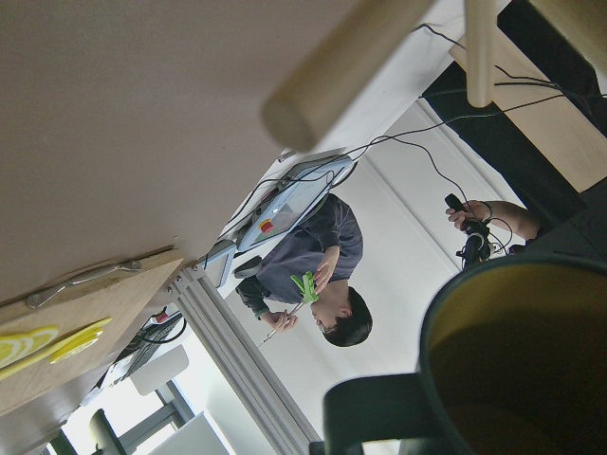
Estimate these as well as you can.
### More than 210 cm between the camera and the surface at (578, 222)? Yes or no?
no

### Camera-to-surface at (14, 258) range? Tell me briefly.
33.1 cm, roughly.

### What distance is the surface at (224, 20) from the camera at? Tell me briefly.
Around 26.3 cm.

